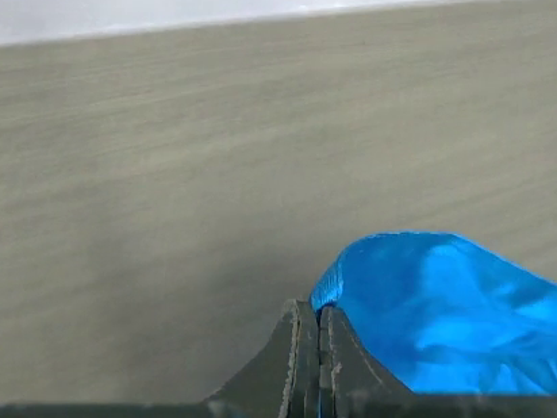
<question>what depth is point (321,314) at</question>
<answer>0.138 meters.</answer>
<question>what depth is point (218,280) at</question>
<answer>0.278 meters.</answer>
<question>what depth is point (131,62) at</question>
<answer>0.306 meters.</answer>
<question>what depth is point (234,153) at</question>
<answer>0.304 meters.</answer>
